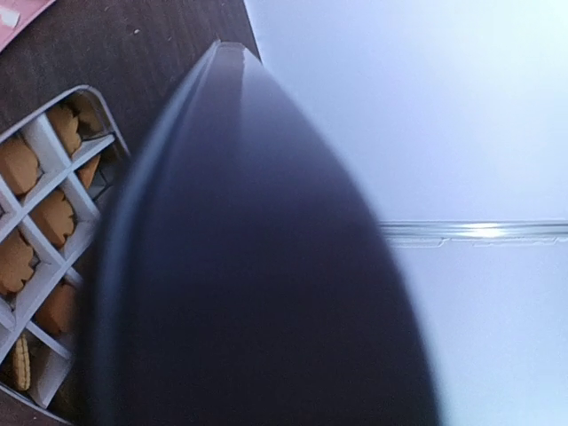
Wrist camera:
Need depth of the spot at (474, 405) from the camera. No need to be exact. ~36 centimetres
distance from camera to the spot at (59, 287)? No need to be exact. ~16 centimetres
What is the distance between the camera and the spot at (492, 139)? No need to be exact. ~52 centimetres
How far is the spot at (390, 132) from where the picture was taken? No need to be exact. ~58 centimetres
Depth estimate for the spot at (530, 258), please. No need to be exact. ~55 centimetres
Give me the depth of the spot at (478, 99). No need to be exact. ~48 centimetres
